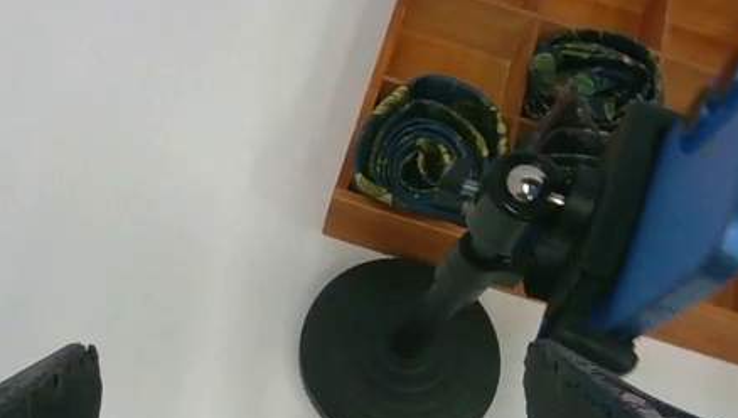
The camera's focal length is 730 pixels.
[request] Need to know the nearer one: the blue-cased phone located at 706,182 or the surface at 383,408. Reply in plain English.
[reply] The blue-cased phone located at 706,182 is nearer the lens.
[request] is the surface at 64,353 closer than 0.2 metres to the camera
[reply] yes
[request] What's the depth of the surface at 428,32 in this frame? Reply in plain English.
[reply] Approximately 0.505 metres.
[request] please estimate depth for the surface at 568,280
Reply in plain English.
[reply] It's about 0.212 metres away.
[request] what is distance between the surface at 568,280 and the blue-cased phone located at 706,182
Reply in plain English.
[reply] It's about 0.050 metres.
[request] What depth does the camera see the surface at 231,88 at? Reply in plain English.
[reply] Maybe 0.475 metres.
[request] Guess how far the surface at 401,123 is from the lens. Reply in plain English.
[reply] That's 0.425 metres.
